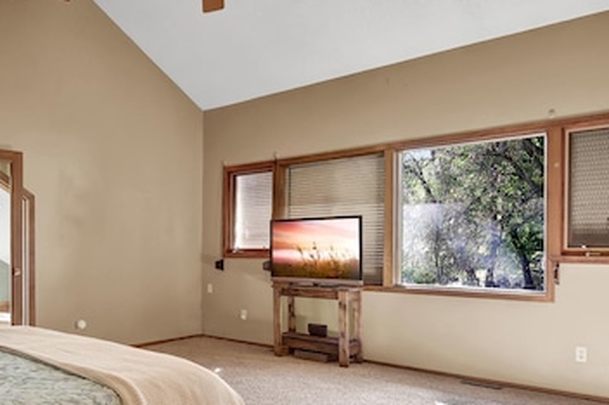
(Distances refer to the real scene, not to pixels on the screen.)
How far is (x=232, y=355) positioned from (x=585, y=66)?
12.9 ft

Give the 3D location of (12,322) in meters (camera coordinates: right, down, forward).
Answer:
(-2.77, 1.13, 4.65)

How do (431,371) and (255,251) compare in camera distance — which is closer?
(431,371)

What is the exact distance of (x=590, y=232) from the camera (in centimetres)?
463

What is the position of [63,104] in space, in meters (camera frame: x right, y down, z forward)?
(-2.50, -1.02, 5.36)

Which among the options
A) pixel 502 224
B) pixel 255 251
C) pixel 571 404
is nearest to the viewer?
pixel 571 404

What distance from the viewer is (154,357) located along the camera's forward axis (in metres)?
2.23

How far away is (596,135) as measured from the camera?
4.69 m

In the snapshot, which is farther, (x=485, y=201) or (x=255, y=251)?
(x=255, y=251)

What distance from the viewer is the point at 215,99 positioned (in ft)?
22.0

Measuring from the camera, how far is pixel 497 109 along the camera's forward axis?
504 cm

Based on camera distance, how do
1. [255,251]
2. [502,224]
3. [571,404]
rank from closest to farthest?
[571,404] → [502,224] → [255,251]

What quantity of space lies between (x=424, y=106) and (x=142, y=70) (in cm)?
316

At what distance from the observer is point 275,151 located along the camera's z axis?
6.29 meters

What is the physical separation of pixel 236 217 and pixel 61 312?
2.45m

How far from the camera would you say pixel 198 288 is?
6697 mm

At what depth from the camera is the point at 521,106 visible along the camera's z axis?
16.2 feet

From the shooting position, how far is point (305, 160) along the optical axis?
239 inches

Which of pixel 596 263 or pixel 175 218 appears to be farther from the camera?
pixel 175 218

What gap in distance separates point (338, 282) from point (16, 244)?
3166 mm

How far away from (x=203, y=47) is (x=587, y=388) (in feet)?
15.7

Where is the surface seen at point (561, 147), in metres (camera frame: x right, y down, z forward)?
(1.96, -0.39, 4.75)

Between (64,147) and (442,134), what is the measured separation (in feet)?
12.1
